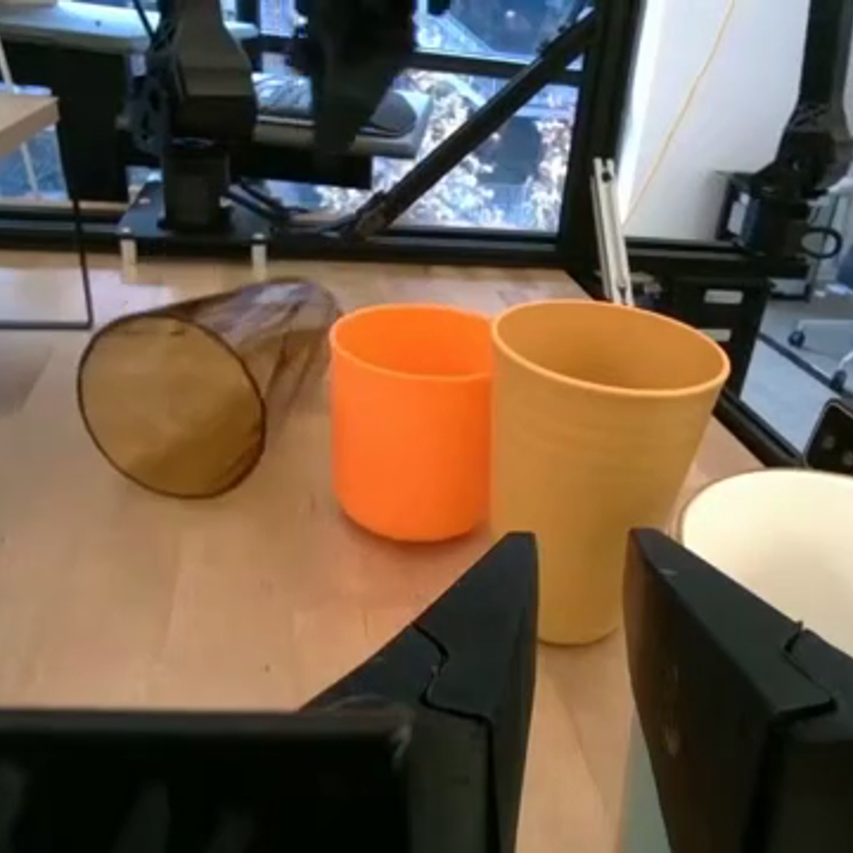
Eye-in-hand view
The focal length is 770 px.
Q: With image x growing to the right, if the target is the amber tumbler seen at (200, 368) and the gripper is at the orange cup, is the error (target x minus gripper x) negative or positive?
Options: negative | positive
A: negative
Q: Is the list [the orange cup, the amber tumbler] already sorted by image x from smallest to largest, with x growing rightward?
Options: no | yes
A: no
